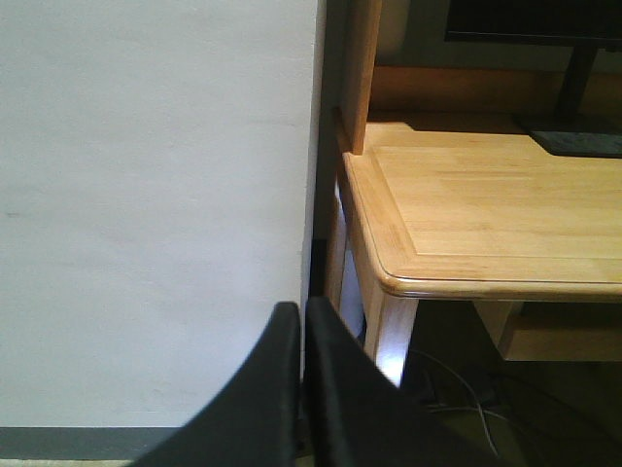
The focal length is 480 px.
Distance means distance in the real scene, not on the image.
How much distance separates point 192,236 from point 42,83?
0.30 m

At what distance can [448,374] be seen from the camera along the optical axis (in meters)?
1.17

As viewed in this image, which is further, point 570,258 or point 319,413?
point 570,258

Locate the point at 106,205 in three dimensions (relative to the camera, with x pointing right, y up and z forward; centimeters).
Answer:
(-29.6, 1.2, 73.9)

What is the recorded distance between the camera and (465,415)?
1.09 metres

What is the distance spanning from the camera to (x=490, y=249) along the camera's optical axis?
1.604 feet

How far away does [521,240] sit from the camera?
19.94 inches

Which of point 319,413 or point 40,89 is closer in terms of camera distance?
point 319,413

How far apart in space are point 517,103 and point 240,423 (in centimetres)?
95.6

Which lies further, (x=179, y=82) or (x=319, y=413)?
(x=179, y=82)

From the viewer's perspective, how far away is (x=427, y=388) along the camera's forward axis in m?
1.12

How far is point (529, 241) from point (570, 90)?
46.6 cm

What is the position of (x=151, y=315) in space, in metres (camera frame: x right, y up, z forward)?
(-0.261, -0.180, 0.849)

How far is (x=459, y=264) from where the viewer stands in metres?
0.47

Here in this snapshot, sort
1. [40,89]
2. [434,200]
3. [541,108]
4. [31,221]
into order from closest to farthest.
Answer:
[434,200]
[40,89]
[31,221]
[541,108]

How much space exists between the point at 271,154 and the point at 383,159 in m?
0.16

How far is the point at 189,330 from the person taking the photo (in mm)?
869

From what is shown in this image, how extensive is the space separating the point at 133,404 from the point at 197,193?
49.7cm

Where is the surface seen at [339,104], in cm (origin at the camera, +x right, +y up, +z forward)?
(6.8, 18.8, 83.3)

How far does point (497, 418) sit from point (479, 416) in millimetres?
41

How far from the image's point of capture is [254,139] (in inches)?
27.20

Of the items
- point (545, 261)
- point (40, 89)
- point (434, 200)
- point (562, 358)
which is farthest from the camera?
point (40, 89)

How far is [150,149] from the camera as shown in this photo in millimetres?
694
